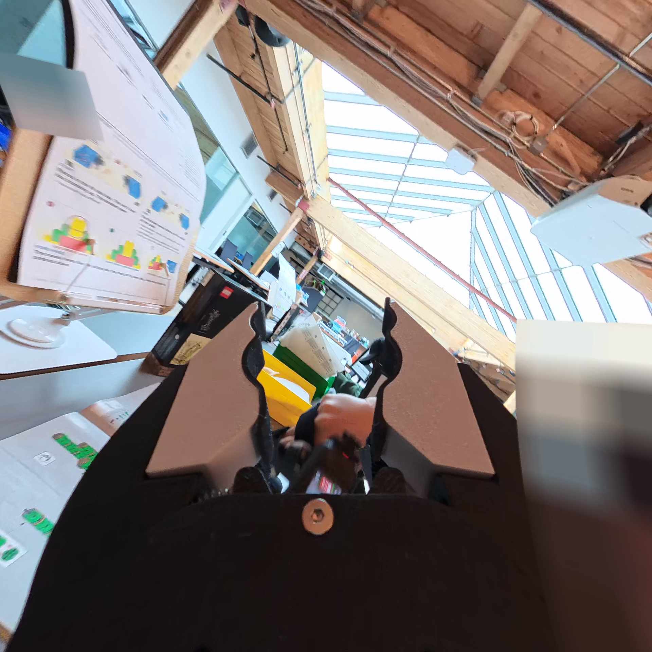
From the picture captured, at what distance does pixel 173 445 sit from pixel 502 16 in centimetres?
314.3

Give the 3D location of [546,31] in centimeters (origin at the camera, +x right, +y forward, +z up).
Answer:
(149.0, 184.5, 198.4)

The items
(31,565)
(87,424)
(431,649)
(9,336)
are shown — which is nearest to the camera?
(431,649)

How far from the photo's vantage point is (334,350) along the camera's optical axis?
1176mm

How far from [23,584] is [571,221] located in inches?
107.82

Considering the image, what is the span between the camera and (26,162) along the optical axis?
29.7 cm

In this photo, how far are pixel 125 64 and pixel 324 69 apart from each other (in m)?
5.446

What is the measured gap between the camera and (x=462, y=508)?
0.054 meters

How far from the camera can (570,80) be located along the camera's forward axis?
197.5 centimetres

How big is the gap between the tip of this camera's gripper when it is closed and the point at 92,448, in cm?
41.2

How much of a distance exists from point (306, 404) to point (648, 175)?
124.44 inches

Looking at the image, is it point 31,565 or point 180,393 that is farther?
point 31,565

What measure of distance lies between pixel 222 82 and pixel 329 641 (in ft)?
20.334

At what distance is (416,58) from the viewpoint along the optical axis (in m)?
2.308

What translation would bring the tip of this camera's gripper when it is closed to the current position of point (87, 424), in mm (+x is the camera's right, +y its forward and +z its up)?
(-336, 233, -153)

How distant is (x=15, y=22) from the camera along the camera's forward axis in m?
2.658

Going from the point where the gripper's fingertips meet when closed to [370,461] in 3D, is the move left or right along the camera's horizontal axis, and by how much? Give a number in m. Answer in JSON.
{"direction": "right", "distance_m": 0.051}

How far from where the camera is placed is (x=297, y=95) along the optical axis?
4131 millimetres

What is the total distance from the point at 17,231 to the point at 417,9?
3.309 meters

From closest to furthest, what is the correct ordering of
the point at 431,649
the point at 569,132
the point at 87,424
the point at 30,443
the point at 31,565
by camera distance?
the point at 431,649
the point at 31,565
the point at 30,443
the point at 87,424
the point at 569,132

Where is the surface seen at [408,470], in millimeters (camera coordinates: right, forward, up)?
(20, 67, -36)

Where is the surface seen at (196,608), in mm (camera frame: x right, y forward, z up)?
(-19, 40, -42)

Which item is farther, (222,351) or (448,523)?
(222,351)

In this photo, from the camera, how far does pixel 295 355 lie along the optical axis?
116.4 centimetres

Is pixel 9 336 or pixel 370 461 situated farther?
pixel 9 336

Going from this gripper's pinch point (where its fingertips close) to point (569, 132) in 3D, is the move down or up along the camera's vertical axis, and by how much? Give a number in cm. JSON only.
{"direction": "up", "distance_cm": 157.9}

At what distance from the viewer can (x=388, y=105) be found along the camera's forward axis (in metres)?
2.467
